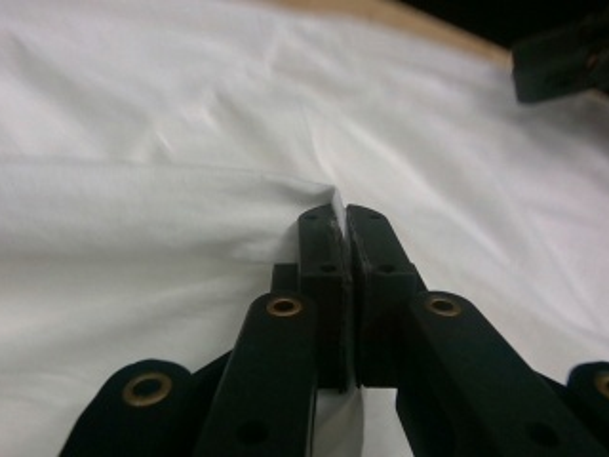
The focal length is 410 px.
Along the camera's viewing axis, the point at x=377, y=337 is 8.3 cm out.
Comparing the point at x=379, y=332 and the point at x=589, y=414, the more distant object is the point at x=379, y=332.
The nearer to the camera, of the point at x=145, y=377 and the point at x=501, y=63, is the point at x=145, y=377.
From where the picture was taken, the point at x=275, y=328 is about 6.9 cm away.
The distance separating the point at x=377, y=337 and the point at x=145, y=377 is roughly 4.5 cm.
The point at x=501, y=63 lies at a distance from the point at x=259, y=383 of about 36.9 cm.
